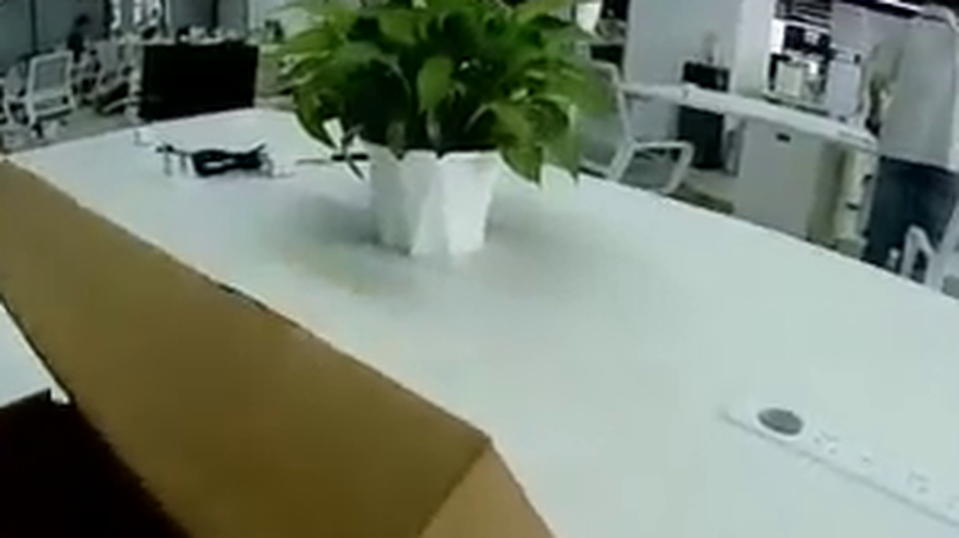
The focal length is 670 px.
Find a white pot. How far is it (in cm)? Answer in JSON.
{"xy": [428, 198], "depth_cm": 73.5}
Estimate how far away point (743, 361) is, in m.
0.587
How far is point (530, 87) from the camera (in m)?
0.699
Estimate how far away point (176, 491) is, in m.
0.099
